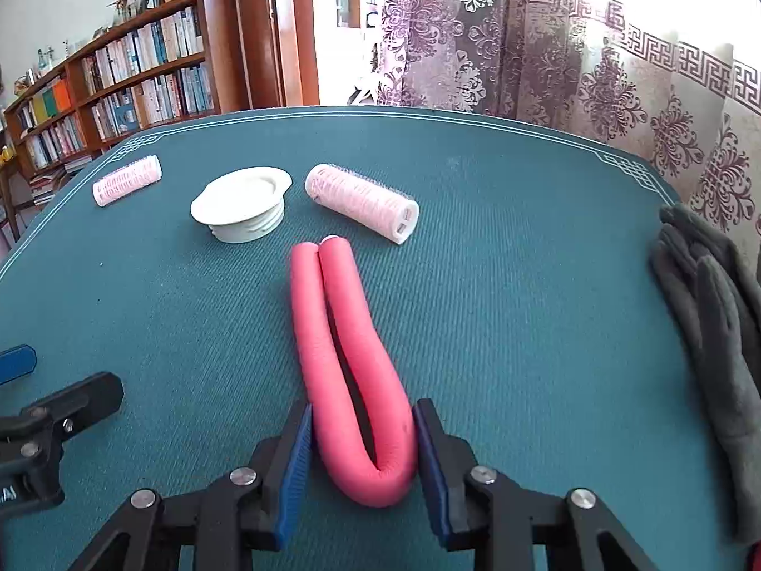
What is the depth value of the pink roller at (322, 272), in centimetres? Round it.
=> 15
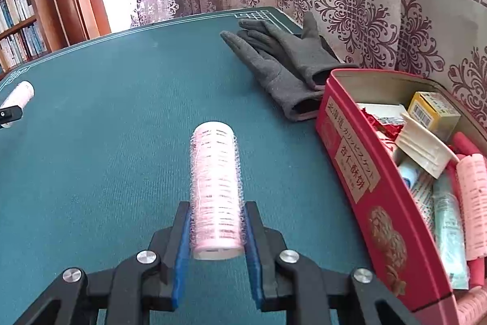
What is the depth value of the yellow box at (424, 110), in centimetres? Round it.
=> 19
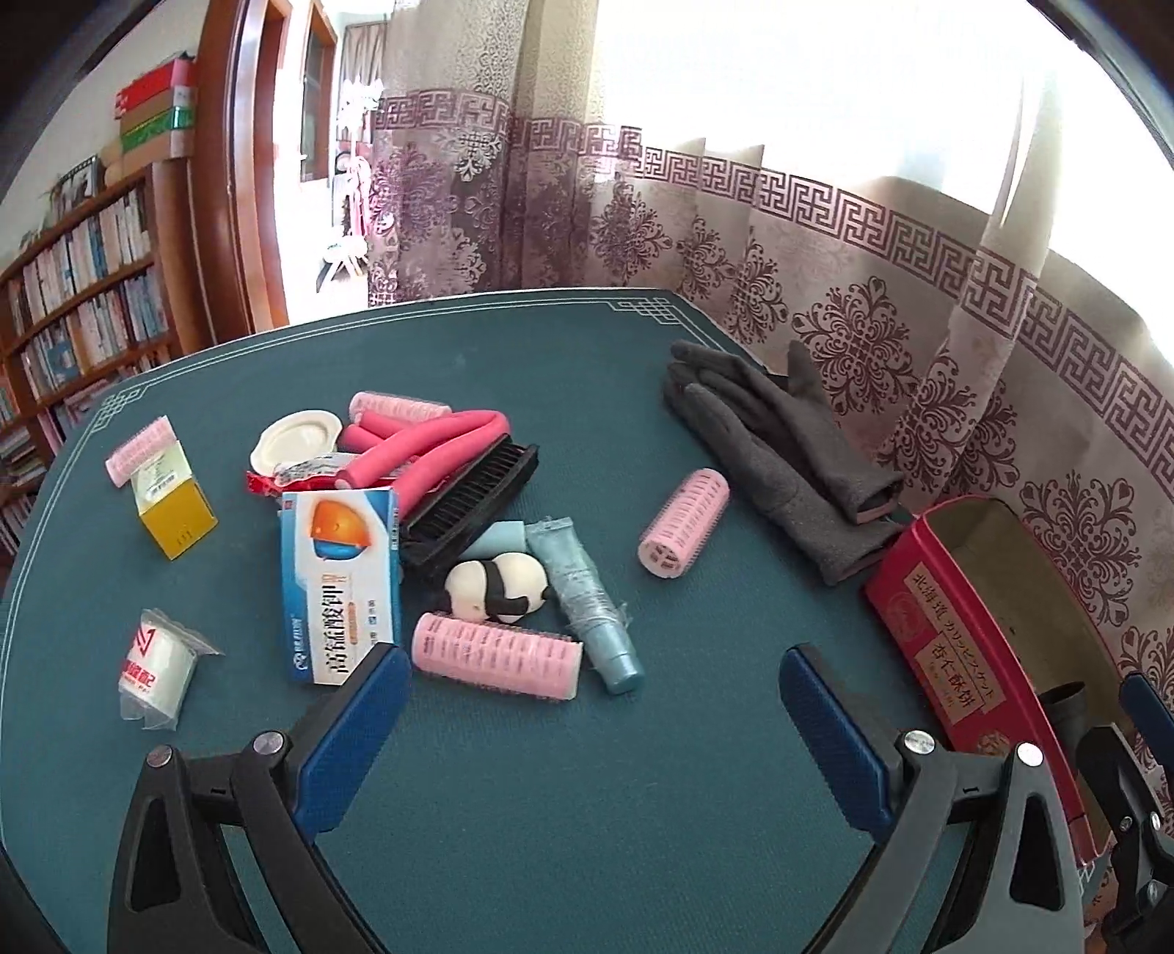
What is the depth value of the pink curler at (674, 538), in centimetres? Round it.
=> 22
